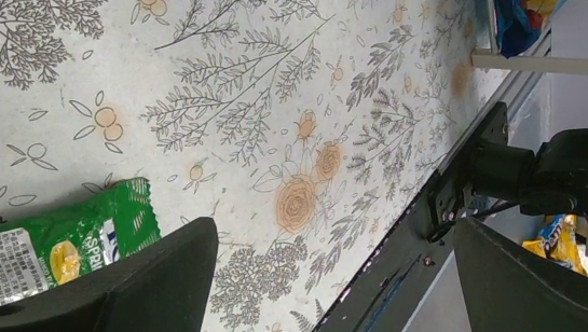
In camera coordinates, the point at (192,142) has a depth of 25.7cm.
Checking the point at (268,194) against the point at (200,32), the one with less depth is the point at (200,32).
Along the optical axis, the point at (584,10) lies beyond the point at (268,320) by 31.1cm.
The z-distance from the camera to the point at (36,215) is 20.7cm.
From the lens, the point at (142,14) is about 22.3cm away.
